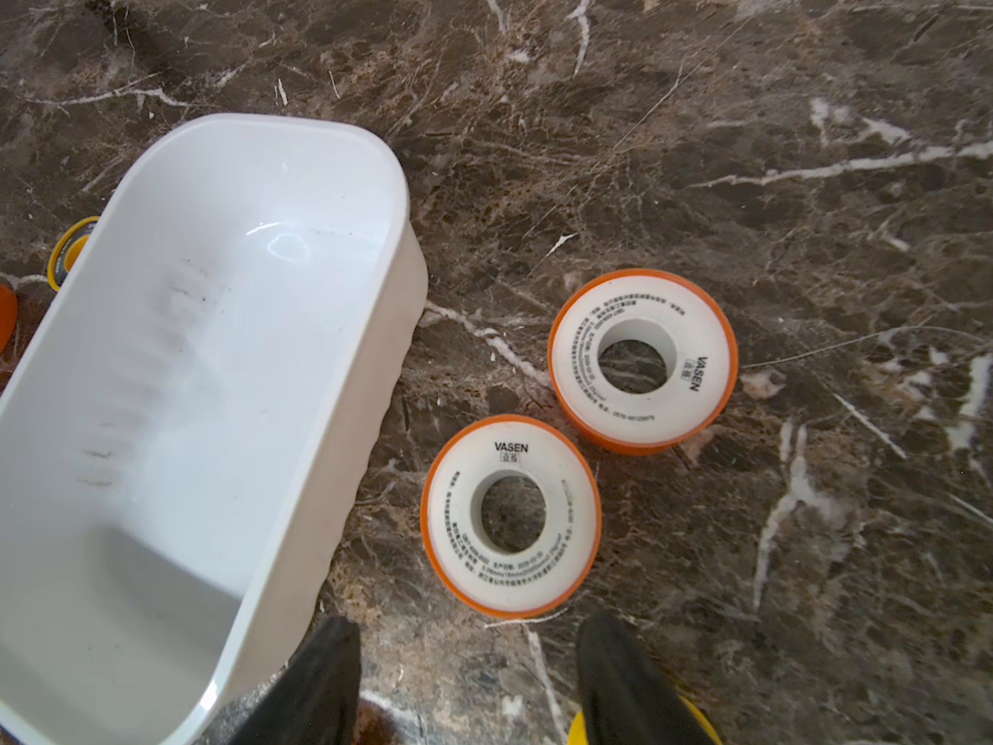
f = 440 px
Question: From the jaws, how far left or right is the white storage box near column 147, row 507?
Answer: 6.9 inches left

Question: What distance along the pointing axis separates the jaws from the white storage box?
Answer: 4.8 inches

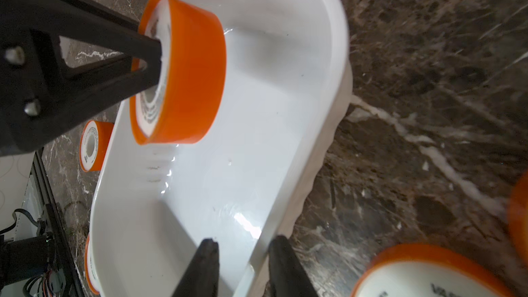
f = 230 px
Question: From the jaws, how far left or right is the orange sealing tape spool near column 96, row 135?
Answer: 8.5 inches left

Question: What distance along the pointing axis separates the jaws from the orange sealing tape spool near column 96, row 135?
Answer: 8.7 inches

